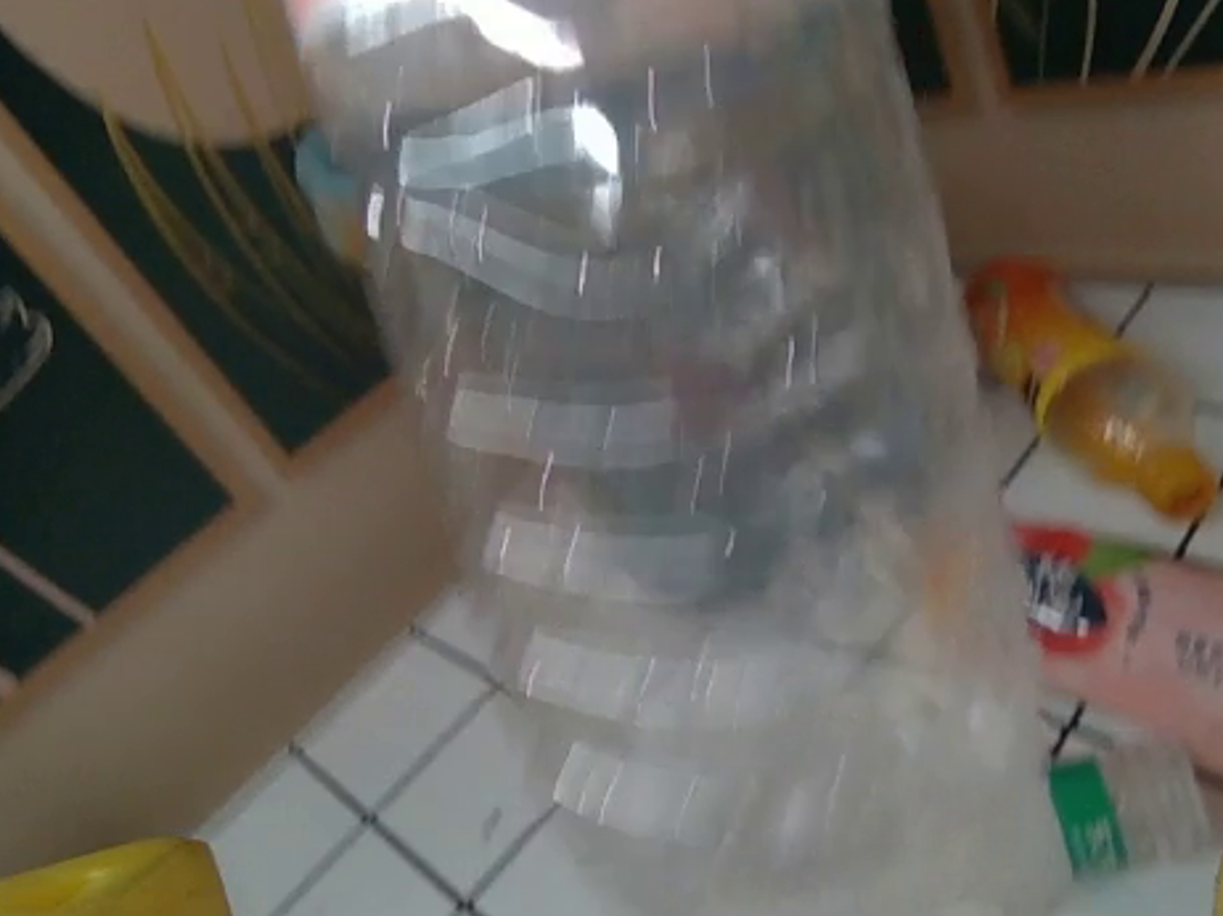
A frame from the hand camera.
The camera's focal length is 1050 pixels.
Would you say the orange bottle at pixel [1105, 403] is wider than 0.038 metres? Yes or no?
Yes.

